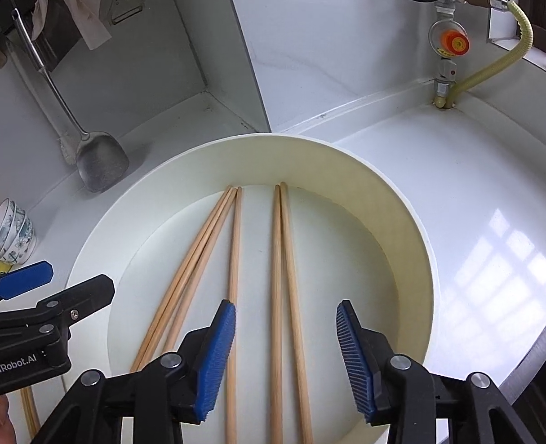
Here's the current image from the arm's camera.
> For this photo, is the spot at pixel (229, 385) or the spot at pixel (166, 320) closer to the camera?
The spot at pixel (229, 385) is nearer.
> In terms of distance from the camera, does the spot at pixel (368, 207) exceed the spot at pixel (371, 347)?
yes
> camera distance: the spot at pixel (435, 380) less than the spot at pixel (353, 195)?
yes
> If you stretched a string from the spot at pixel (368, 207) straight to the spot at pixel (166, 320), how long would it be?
Just about 193 mm.
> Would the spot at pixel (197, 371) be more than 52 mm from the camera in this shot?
yes
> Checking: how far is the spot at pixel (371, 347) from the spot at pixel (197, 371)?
Roughly 56 mm in a straight line.
